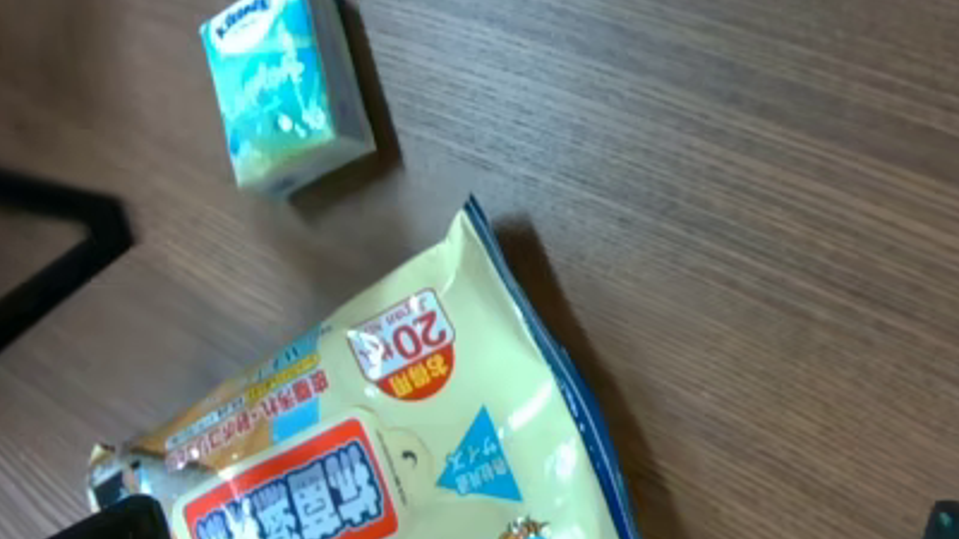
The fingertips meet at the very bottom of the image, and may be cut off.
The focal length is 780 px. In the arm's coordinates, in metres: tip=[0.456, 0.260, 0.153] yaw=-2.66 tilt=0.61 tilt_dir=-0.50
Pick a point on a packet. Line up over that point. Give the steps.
Packet: at (384, 482)
Spot straight below the gripper: (732, 393)
Gap right in the image ≈ -0.114 m
Gap up in the image ≈ -0.033 m
Image right, in the arm's axes = (cos(yaw), sin(yaw)) = (cos(-2.66), sin(-2.66)) = (-0.886, -0.463)
Image up, in the arm's axes = (-sin(yaw), cos(yaw)) = (0.463, -0.886)
Move = gap right × image right + gap up × image up = -0.114 × (-0.886, -0.463) + (-0.033) × (0.463, -0.886) = (0.086, 0.082) m
Goal = tip + move = (0.456, 0.260) + (0.086, 0.082) = (0.542, 0.342) m
Length of the move = √(0.086² + 0.082²) = 0.119 m
Lined up to begin with (within 0.02 m)? 0.119 ≥ 0.02, so no
